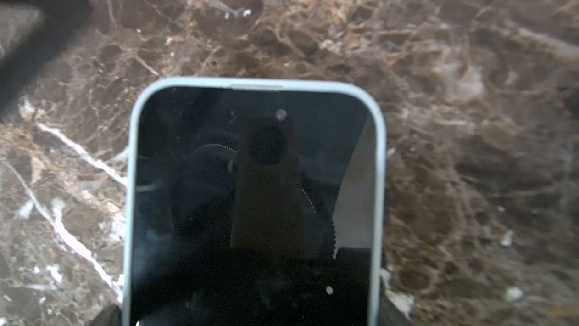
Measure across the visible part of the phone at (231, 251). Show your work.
Physical span: about 7.2 cm
Edges: (125, 246), (380, 259)
Span in the image = sqrt((380 - 125)^2 + (259 - 246)^2) = 255 px
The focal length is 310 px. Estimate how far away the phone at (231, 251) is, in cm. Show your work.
Distance from the camera = focal length * physical span / span in the image = 310 * 7.2 / 255 = 8.8 cm
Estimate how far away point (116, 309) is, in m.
0.088
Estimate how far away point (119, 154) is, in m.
0.150
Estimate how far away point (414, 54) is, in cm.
9.7
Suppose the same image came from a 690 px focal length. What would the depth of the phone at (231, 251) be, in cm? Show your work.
Distance from the camera = focal length * physical span / span in the image = 690 * 7.2 / 255 = 19.5 cm
